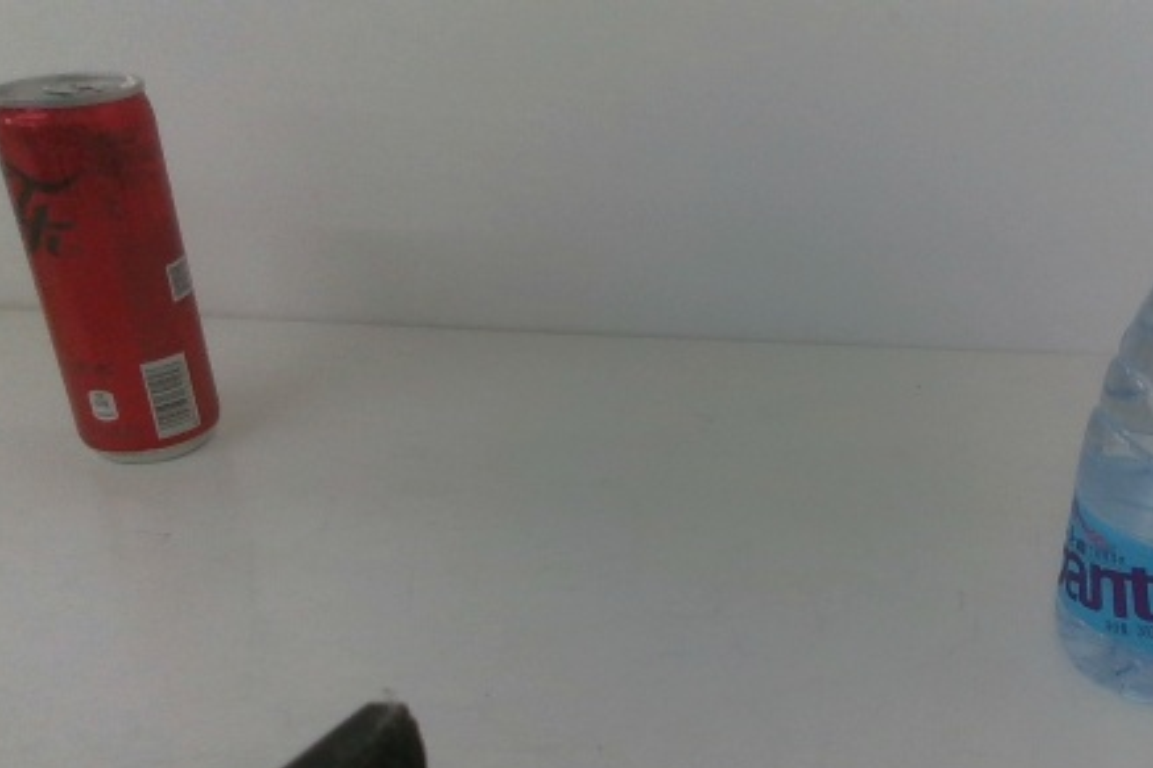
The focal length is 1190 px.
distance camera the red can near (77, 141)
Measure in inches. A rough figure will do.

17 in

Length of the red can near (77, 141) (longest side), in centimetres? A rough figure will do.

15 cm

